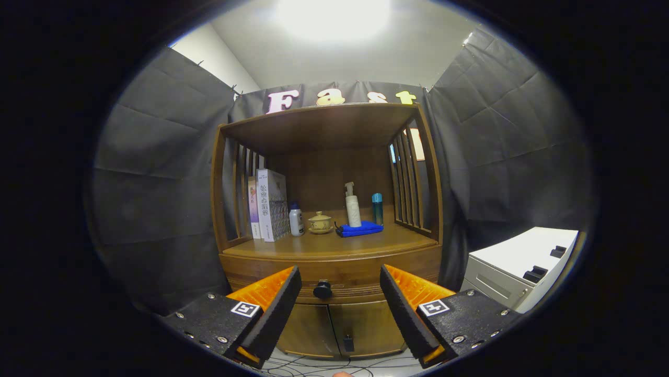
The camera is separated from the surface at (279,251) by 343 mm.
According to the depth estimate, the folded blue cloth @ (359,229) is 476 mm from the camera.
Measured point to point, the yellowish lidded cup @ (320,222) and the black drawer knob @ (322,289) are 271 mm apart.
